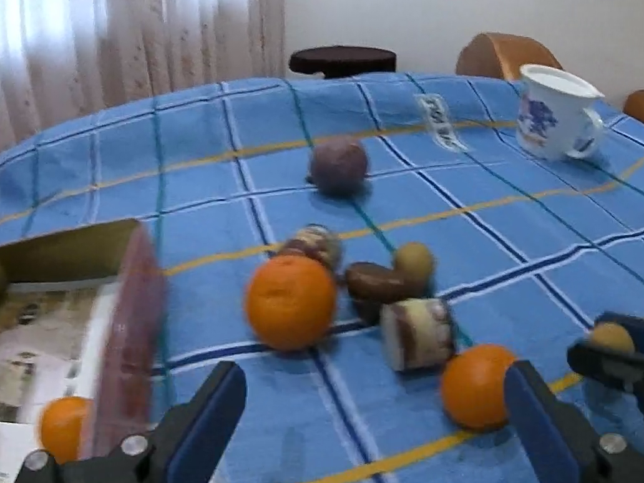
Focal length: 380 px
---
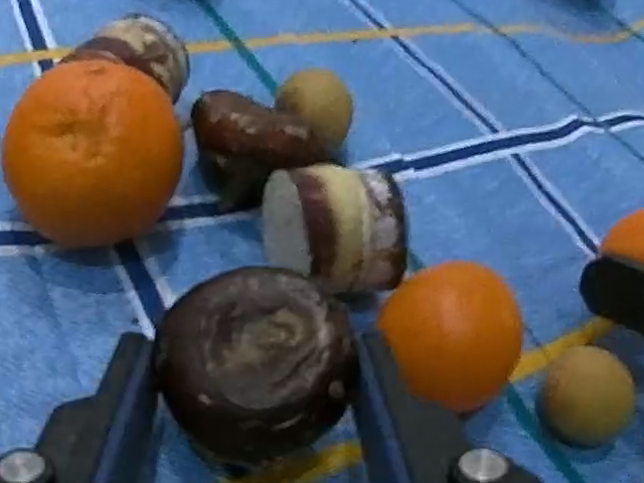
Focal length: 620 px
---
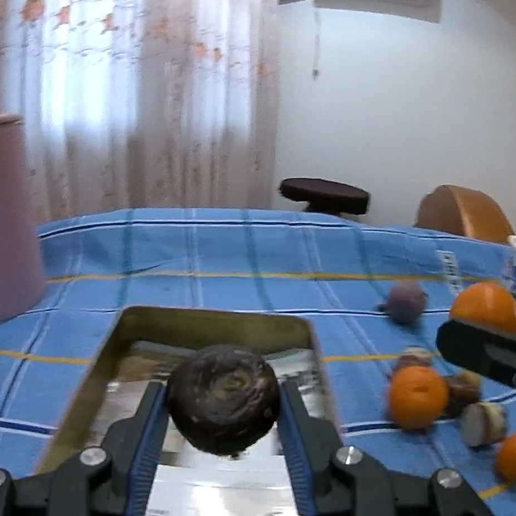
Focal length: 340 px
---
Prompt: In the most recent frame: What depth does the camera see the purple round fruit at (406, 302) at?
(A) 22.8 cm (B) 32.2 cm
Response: B

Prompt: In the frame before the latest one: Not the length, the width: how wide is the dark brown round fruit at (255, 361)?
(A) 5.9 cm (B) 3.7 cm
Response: B

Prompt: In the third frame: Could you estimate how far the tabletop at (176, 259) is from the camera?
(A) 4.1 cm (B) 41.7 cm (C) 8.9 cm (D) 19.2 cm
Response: B

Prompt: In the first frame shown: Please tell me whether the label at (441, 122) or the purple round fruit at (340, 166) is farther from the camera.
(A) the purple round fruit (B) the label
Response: B

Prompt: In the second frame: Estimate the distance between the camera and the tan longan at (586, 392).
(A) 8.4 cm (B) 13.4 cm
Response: B

